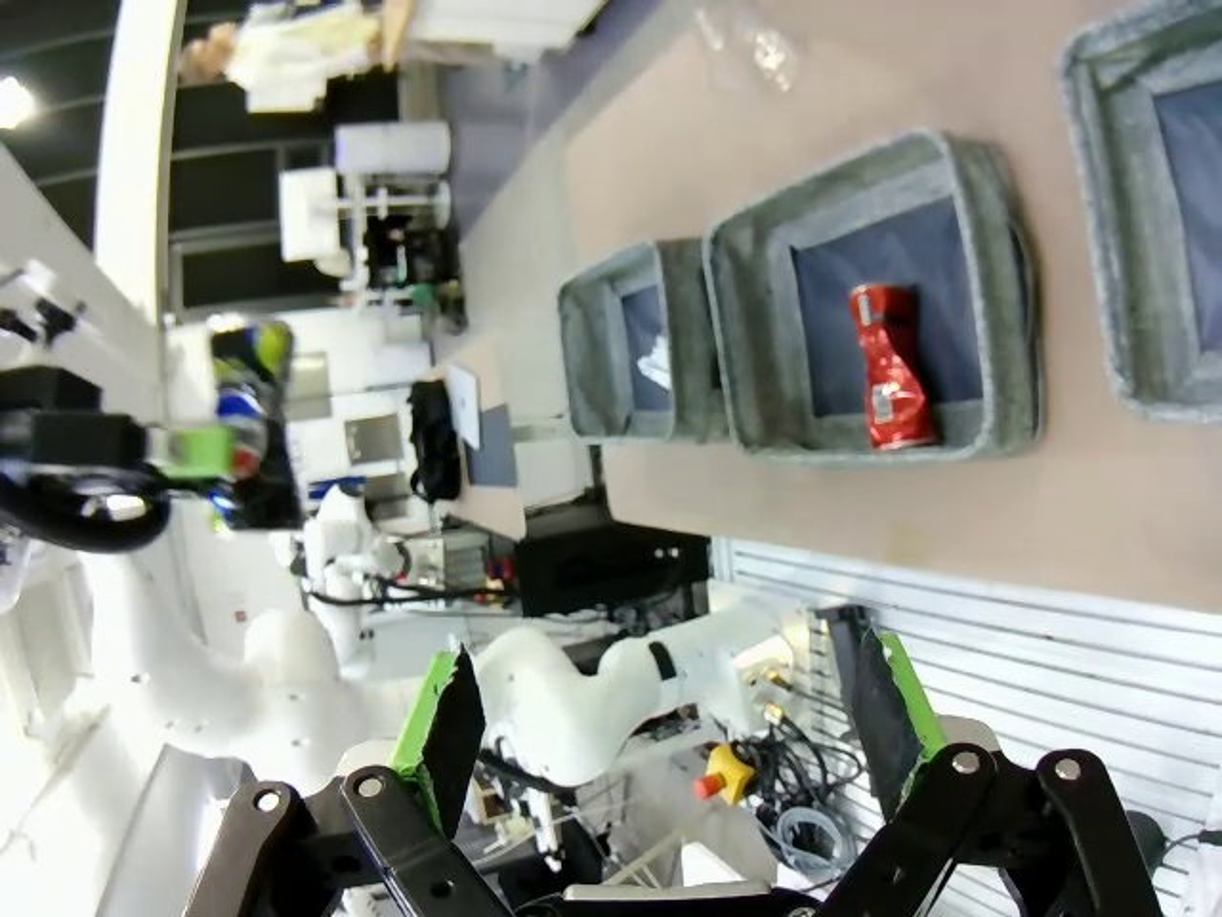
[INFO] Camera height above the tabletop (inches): 17.7
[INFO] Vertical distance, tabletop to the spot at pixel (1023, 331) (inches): 1.0
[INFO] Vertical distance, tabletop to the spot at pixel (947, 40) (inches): 0.0
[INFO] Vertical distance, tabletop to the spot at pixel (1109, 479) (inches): 0.0
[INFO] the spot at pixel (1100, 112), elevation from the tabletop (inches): 1.6
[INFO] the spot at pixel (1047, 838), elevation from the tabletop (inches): 14.4
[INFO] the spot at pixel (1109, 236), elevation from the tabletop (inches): 2.6
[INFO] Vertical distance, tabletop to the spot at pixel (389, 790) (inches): 17.6
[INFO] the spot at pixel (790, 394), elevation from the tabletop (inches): 0.7
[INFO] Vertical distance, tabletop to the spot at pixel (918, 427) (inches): 1.6
